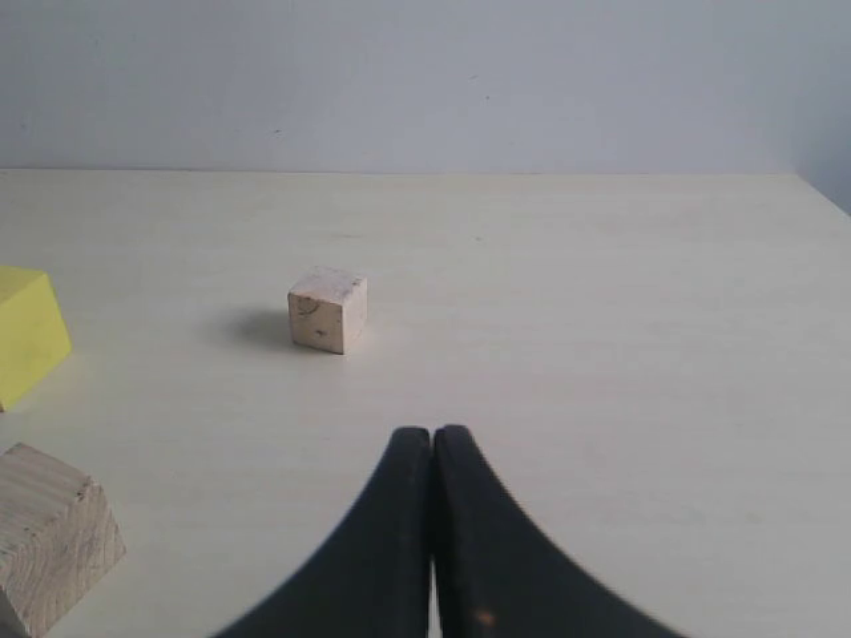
Operator: Is the small pale cube @ (x=326, y=307) right of the gripper or left of it?
Robot: left
Operator: For the bright yellow cube @ (x=28, y=331), what's the left/right correction for the gripper in inches? Positive means left.
Robot: 9.2
Operator: How far must you still advance to be level with the bright yellow cube @ (x=28, y=331) in inches?
Robot: 10.3
Operator: How far ahead of the fingertips is the small pale cube @ (x=326, y=307), measured along the gripper's pointing direction in inches?
Robot: 11.4
